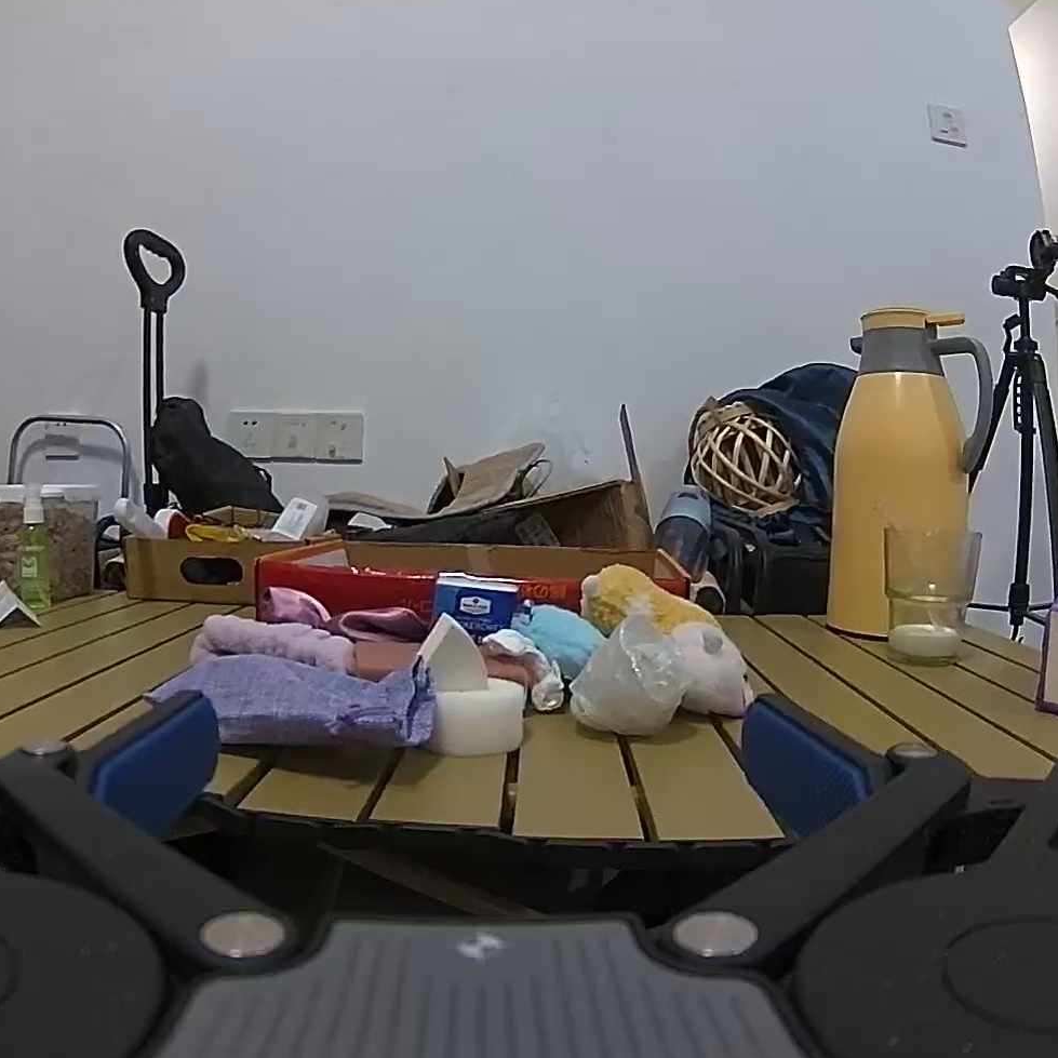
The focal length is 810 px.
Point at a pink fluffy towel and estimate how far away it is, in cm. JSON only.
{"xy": [231, 629], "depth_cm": 45.9}
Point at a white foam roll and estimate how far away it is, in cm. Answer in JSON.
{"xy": [471, 722], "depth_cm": 39.7}
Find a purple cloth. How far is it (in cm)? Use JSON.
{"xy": [262, 698], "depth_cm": 36.3}
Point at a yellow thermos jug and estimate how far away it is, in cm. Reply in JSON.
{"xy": [904, 464], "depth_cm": 63.9}
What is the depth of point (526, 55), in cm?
134.1
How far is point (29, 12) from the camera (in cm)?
138.9
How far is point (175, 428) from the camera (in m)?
1.184
